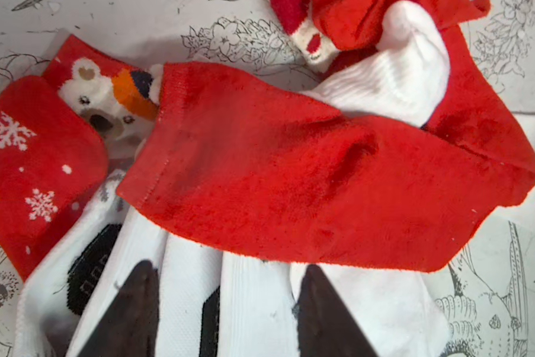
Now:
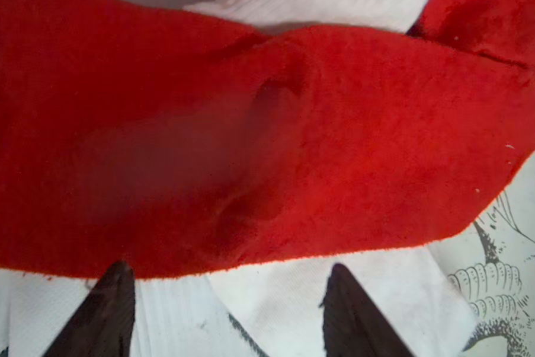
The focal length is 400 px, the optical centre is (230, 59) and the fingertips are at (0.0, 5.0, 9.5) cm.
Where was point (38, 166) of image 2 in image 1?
[217, 176]
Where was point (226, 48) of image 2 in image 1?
[325, 122]
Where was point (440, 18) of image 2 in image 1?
[437, 121]
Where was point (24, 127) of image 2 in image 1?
[202, 152]
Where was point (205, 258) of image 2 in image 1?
[304, 252]
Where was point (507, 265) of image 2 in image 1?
[468, 298]
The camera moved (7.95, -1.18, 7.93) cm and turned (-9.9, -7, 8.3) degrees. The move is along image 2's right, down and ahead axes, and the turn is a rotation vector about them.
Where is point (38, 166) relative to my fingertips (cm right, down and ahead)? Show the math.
Same point in image 1: (217, 176)
Lens distortion: small
Corrected for the turn = (217, 176) rotated by (9.9, 7, -8.3) degrees = (277, 102)
Parallax in x = 277 - 38 = 239 px
Pixels from centre = 277 - 230 = 47 px
Depth = (focal length × move right - pixels from centre × move ahead) / parallax = (400 × 7.95 - 47 × 7.93) / 239 = (3180 - 372.71) / 239 = 2807.29 / 239 = 11.7 cm
Right of the camera ≈ -5.6 cm
Down from the camera ≈ 2.9 cm
Offset = (right, down, depth) - fingertips = (-5.6, 2.9, 11.7) - (0.0, 5.0, 9.5) = (-5.6, -2.1, 2.2) cm
Would the fingertips close on that exact spot? no
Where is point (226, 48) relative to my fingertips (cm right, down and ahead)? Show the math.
Same point in image 1: (325, 122)
Lens distortion: small
Corrected for the turn = (325, 122) rotated by (9.9, 7, -8.3) degrees = (381, 35)
Parallax in x = 381 - 226 = 155 px
Pixels from centre = 381 - 230 = 151 px
Depth = (focal length × move right - pixels from centre × move ahead) / parallax = (400 × 7.95 - 151 × 7.93) / 155 = (3180 - 1197.43) / 155 = 1982.57 / 155 = 12.8 cm
Right of the camera = (x - centre x) × depth / focal length = (226 - 230) × 12.8 / 400 = -0.1 cm
Down from the camera = (y - centre y) × depth / focal length = (48 - 59) × 12.8 / 400 = -0.4 cm
Offset = (right, down, depth) - fingertips = (-0.1, -0.4, 12.8) - (0.0, 5.0, 9.5) = (-0.1, -5.4, 3.3) cm
Would the fingertips close on that exact spot? no
